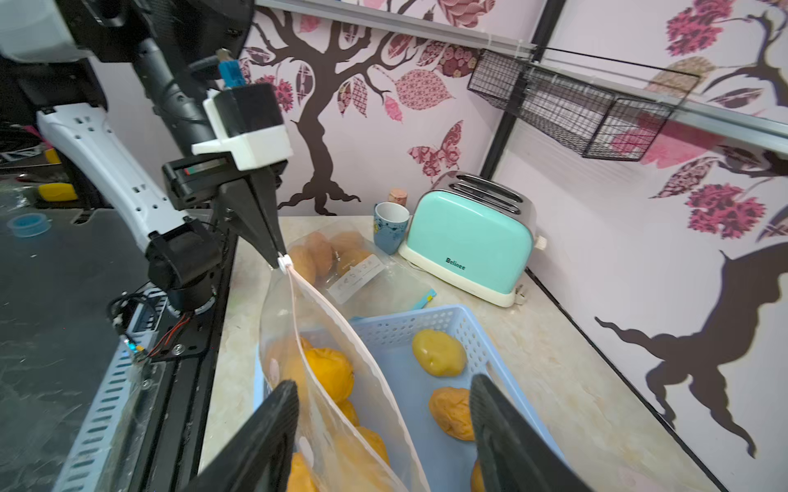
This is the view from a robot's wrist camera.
<question>From the wrist cam's point of view, where is the blue basket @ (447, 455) relative to the gripper's aim, horizontally and vertically?</question>
<answer>right by 0.084 m, then down by 0.328 m</answer>
<question>What's the distance between the gripper's fingertips and the bag @ (357, 285)?</question>
<answer>~0.438 m</answer>
<question>Ignoring left-right and up-down, how far ahead of the fingers along the approach axis is the blue basket?</question>
<answer>~0.150 m</answer>
